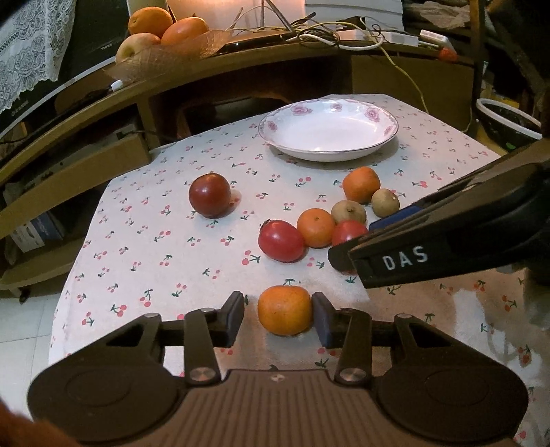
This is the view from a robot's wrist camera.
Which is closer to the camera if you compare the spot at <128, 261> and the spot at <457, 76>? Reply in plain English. The spot at <128, 261>.
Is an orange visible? yes
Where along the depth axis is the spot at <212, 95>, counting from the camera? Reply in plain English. Looks like 445 millimeters.
